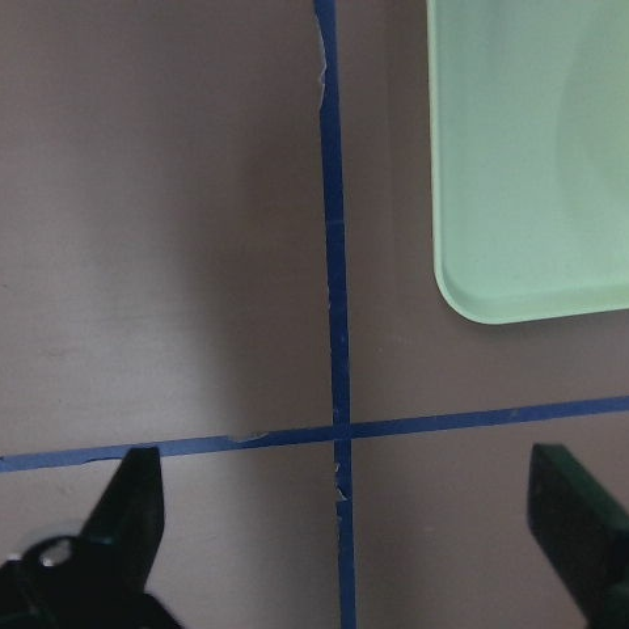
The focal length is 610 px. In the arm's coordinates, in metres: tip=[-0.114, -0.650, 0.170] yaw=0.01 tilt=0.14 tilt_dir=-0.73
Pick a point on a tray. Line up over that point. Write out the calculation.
Tray: at (565, 216)
Going straight down, the gripper lands at: (296, 291)
Error right in the image ≈ 0.142 m
Error up in the image ≈ 0.035 m
Image right, in the arm's axes = (cos(yaw), sin(yaw)) = (cos(0.01), sin(0.01)) = (1.000, 0.010)
Image up, in the arm's axes = (-sin(yaw), cos(yaw)) = (-0.010, 1.000)
Move = error right × image right + error up × image up = 0.142 × (1.000, 0.010) + 0.035 × (-0.010, 1.000) = (0.142, 0.036) m
Goal = tip + move = (-0.114, -0.650) + (0.142, 0.036) = (0.028, -0.614) m
Length of the move = √(0.142² + 0.036²) = 0.146 m
Lined up to begin with (within 0.02 m)? 0.146 ≥ 0.02, so no
